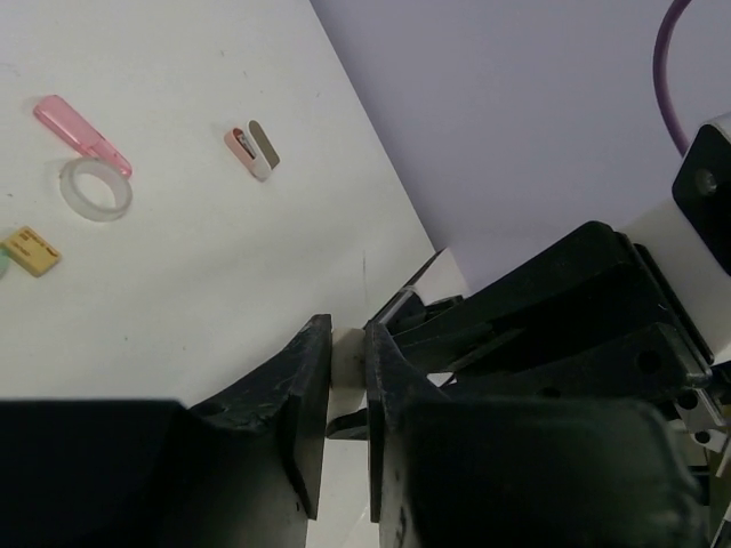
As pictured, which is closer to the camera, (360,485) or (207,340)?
(207,340)

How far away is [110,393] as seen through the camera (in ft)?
1.138

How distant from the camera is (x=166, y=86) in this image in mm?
479

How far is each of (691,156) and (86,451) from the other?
0.179m

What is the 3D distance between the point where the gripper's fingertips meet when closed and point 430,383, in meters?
0.062

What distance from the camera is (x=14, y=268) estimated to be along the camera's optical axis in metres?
0.323

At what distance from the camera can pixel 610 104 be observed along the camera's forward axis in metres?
0.670

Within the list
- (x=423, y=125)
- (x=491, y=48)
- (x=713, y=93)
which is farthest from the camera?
(x=423, y=125)

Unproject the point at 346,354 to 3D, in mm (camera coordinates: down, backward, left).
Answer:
(25, -148, 6)

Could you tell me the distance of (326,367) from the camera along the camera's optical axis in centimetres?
12.9

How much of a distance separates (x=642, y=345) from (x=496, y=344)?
0.164 ft

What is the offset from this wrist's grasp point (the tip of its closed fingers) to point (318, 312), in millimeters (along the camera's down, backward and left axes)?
(26, -409, 53)

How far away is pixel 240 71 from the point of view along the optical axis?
0.580 meters

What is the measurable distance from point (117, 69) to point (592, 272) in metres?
0.477

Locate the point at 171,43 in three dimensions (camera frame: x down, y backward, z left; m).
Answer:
(-0.265, -0.503, 0.219)

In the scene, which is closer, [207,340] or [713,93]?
[207,340]

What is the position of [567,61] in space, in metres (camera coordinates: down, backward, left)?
(-0.329, -0.673, -0.306)

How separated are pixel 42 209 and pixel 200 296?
0.479 ft

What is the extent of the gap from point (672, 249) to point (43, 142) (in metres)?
0.439

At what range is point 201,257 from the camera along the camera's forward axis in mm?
450

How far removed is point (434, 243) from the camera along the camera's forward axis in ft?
2.922

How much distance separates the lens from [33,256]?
1.063 feet

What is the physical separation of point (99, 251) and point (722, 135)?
1.340ft

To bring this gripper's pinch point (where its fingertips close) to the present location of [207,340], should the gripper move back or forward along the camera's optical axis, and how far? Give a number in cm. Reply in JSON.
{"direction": "forward", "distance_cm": 27.7}

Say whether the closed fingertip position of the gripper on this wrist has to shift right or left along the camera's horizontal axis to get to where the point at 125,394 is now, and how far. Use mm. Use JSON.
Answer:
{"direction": "left", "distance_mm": 186}

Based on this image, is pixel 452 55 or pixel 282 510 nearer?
pixel 282 510

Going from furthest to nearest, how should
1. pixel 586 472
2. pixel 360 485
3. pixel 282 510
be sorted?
pixel 360 485 > pixel 282 510 > pixel 586 472
